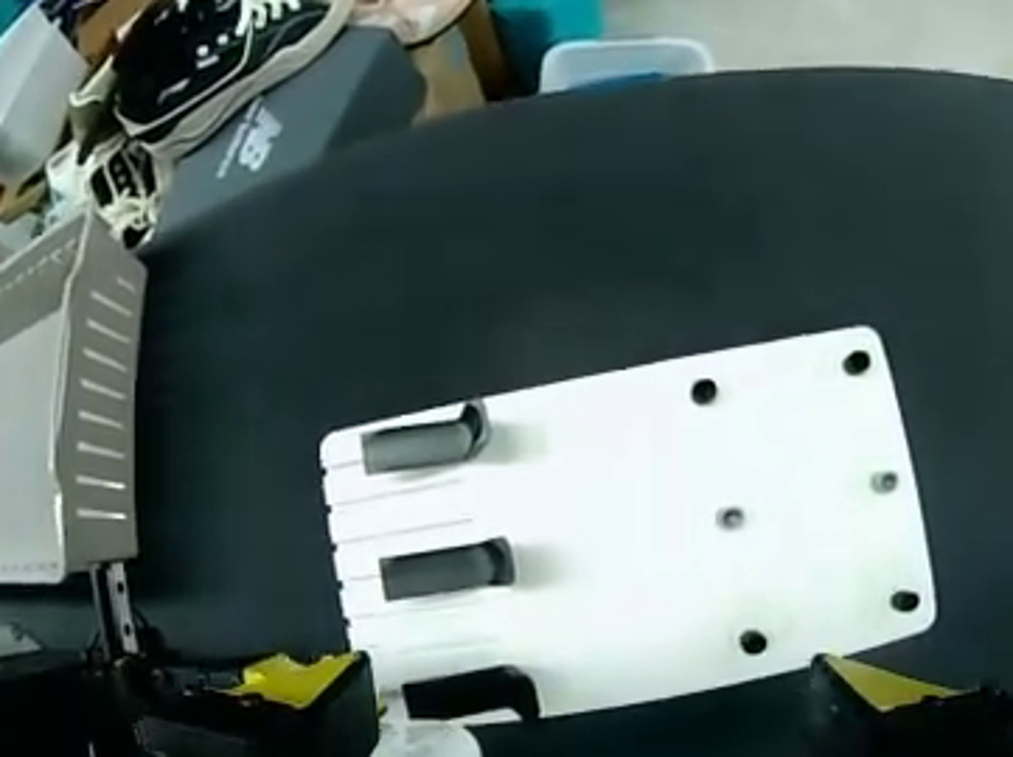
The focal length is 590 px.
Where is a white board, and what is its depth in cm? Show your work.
Location: (677, 528)
Opposite edges: (600, 378), (656, 698)
Size in the image = √((656 − 600)² + (698 − 378)²) = 325 px
True size ≈ 15.8 cm
Distance = focal length × true size ÷ size in the image = 590 × 15.8 ÷ 325 = 28.7 cm
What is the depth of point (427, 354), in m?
0.30
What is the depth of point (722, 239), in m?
0.30
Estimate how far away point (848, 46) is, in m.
1.16
